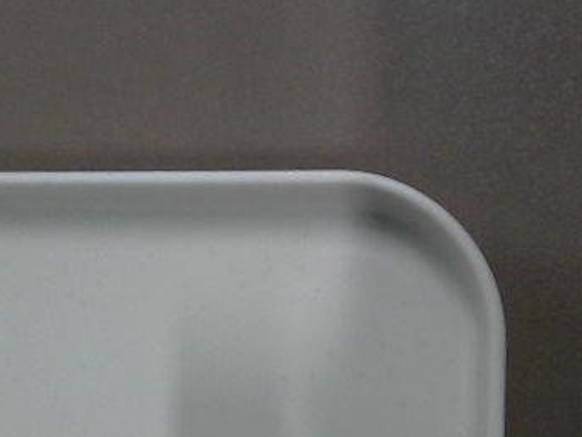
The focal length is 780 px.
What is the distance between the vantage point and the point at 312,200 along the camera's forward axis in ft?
0.56

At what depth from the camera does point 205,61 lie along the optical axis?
181 mm

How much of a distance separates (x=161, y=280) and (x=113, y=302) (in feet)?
0.04

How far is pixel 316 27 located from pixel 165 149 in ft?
0.14

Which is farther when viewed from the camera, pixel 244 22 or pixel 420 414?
pixel 244 22

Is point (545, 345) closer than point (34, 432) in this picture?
Yes

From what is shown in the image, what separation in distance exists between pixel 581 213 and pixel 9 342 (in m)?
0.13

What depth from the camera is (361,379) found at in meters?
0.16

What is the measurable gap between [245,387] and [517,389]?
59 millimetres

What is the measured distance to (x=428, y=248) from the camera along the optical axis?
162 mm

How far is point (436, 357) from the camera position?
0.523 feet

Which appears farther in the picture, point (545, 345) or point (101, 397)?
point (101, 397)

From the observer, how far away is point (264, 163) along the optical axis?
17.5 centimetres

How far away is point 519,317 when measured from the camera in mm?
157

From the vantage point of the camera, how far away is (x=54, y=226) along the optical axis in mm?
185

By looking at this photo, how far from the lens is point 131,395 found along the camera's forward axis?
17.5 cm

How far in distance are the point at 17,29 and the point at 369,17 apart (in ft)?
0.28

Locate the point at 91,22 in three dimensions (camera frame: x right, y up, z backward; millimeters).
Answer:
(-46, 45, -189)

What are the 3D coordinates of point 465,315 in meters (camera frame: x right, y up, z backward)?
(0.036, -0.020, -0.159)

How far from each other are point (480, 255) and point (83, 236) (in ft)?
0.29

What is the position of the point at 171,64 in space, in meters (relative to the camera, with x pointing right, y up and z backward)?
(-0.027, 0.035, -0.183)
